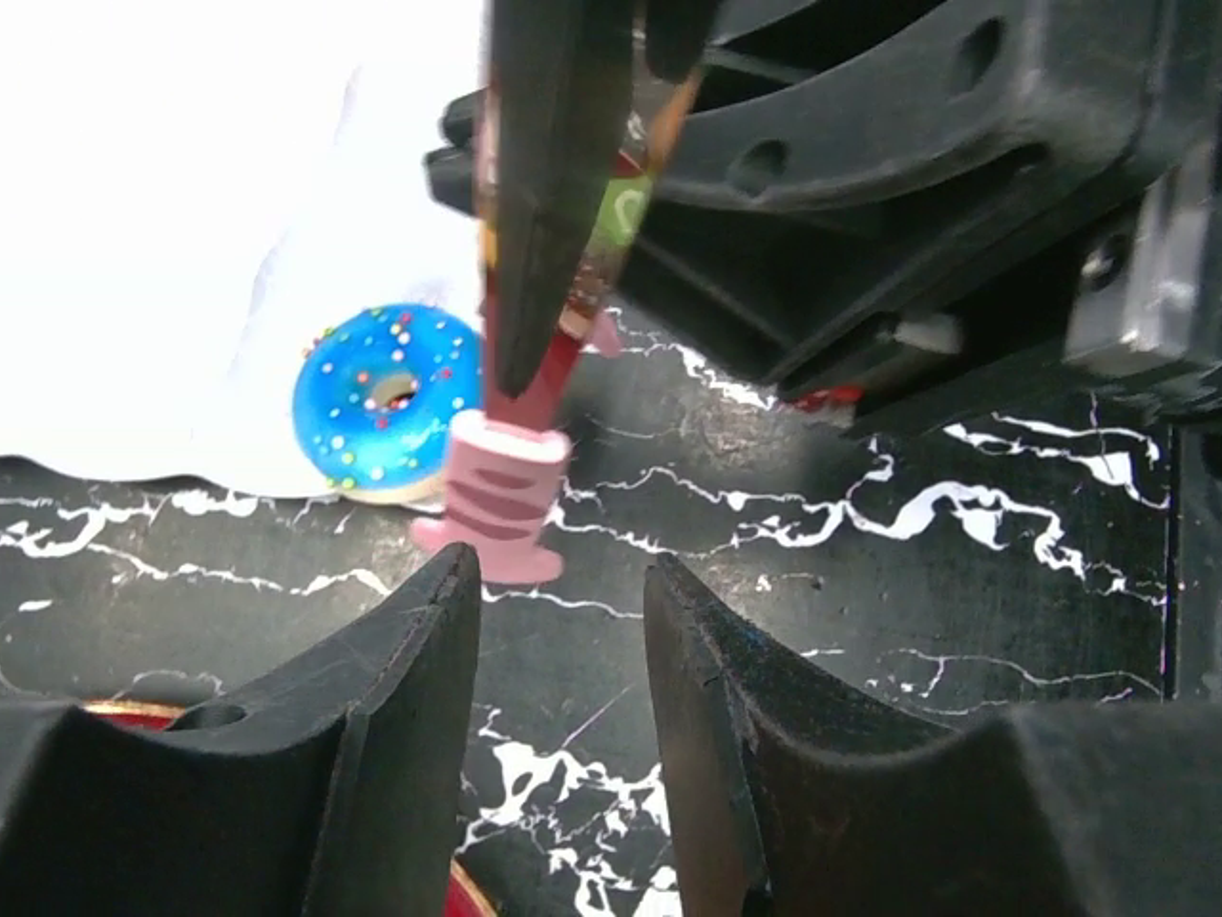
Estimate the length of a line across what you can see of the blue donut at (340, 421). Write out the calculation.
Physical size ~ 6.4 cm
Edge pixels: (330, 486), (435, 309)
Apparent size = sqrt((435 - 330)**2 + (486 - 309)**2) = 206 px
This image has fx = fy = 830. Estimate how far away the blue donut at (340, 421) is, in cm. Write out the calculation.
Distance from the camera = focal length * physical size / apparent size = 830 * 6.4 / 206 = 25.8 cm
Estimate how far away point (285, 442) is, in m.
0.28
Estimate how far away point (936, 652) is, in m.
0.31
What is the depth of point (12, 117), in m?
0.29
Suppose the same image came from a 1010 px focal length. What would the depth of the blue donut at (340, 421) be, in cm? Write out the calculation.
Distance from the camera = focal length * physical size / apparent size = 1010 * 6.4 / 206 = 31.4 cm
